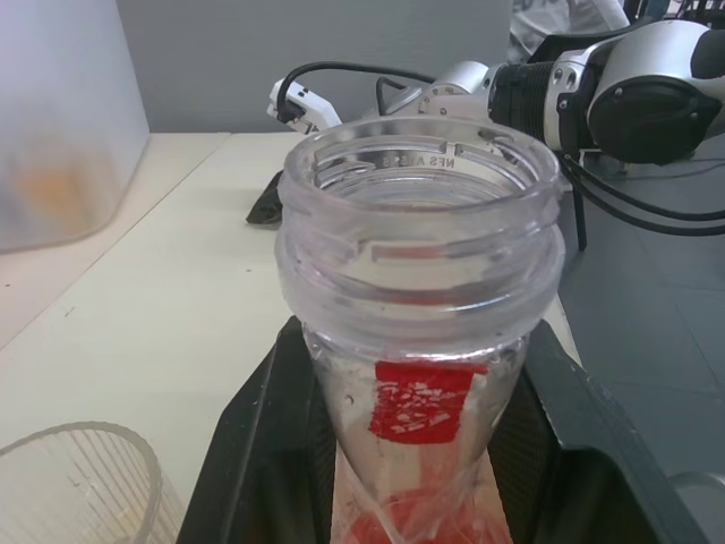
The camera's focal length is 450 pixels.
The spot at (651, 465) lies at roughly 5.4 cm from the camera.
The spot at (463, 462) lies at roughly 6.8 cm from the camera.
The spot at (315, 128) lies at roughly 41.7 cm from the camera.
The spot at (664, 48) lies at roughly 24.5 cm from the camera.
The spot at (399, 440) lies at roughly 6.3 cm from the camera.
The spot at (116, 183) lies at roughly 41.7 cm from the camera.
